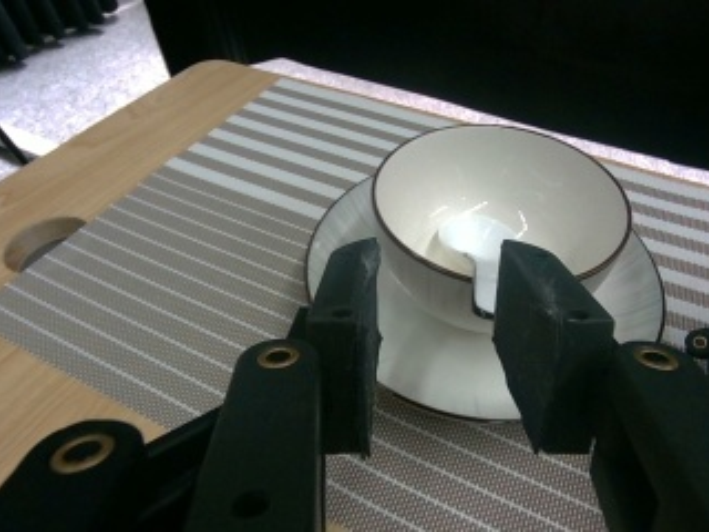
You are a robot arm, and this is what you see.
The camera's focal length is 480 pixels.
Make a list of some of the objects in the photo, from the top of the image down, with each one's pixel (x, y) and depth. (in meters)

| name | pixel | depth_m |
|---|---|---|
| white bowl | [550, 193] | 0.249 |
| white spoon | [479, 238] | 0.246 |
| white saucer | [439, 366] | 0.232 |

